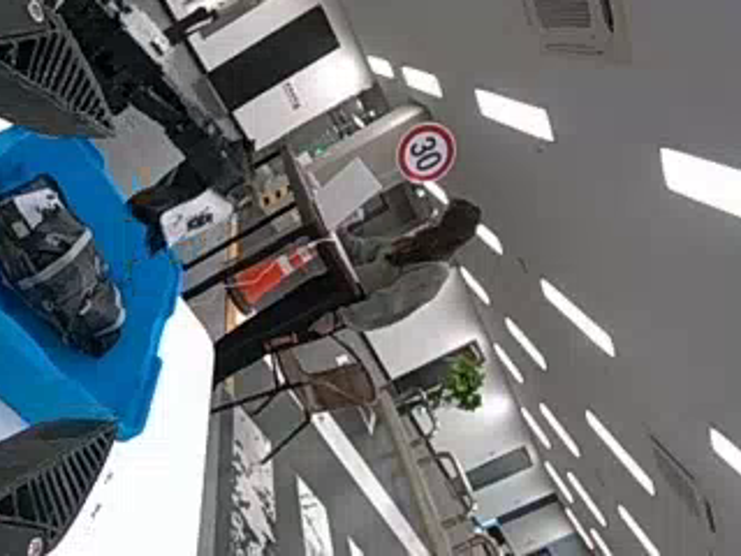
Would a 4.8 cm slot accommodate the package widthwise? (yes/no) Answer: no
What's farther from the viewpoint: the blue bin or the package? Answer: the package
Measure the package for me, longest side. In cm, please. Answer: ~16.9 cm
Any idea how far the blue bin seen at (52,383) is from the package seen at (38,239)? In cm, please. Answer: ~14.0 cm
